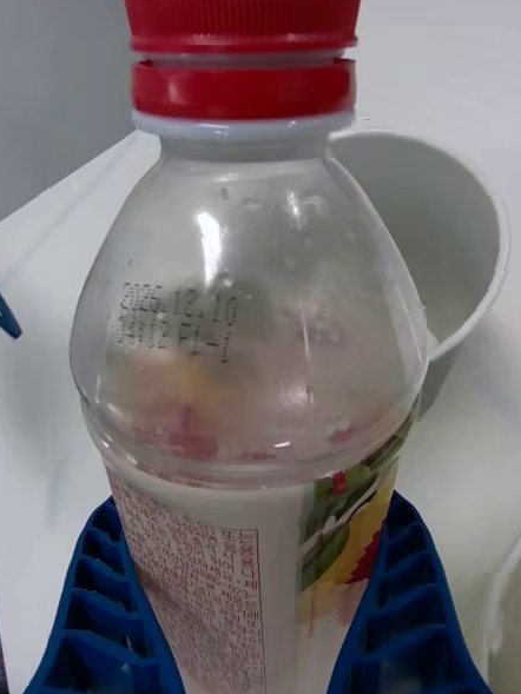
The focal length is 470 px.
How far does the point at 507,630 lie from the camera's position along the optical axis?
388 millimetres

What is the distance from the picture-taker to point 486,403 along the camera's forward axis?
18.19 inches

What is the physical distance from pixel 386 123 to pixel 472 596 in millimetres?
588

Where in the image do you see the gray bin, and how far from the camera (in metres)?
[453,242], 0.377 metres

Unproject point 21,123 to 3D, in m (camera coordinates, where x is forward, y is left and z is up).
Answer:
(0.704, 0.369, 0.346)

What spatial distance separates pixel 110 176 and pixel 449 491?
689 mm

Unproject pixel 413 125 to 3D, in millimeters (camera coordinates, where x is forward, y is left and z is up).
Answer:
(633, -208, 303)

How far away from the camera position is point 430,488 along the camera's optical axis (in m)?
0.445

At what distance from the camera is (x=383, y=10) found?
744mm

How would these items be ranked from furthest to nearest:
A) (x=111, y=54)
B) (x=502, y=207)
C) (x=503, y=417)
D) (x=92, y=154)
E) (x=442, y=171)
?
(x=92, y=154) > (x=111, y=54) > (x=503, y=417) > (x=442, y=171) > (x=502, y=207)

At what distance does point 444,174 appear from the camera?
0.333m

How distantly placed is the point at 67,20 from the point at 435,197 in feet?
1.989

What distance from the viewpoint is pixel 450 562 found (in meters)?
0.416

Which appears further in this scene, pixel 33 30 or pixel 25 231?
pixel 25 231

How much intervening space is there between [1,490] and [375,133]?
0.573 meters

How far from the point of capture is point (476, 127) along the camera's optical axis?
23.52 inches

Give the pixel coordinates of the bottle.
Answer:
(258, 370)

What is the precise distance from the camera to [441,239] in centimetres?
38.9

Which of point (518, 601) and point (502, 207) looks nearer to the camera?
point (502, 207)
